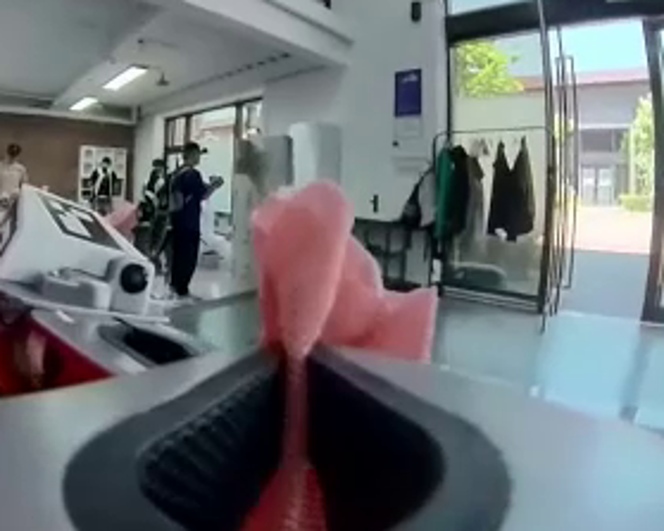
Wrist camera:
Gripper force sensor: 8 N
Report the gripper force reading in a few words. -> 8 N
Need depth of the blue sign seen at <408, 91> from the camera. -> 3.01 m
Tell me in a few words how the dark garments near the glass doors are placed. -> Hanging on a rack
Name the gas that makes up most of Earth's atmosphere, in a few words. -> Nitrogen
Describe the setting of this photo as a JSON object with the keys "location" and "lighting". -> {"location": "large indoor room with glass doors", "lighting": "daylight and ceiling lights"}
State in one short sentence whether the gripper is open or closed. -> The gripper is closed on some pink material.
How far away does the point at <210, 115> sit from the point where this was shot? -> 5.31 m
Is the point at <408, 60> nearer to the point the photo was taken from than the point at <631, 96>? -> no
The point at <277, 25> — depth? -> 2.56 m
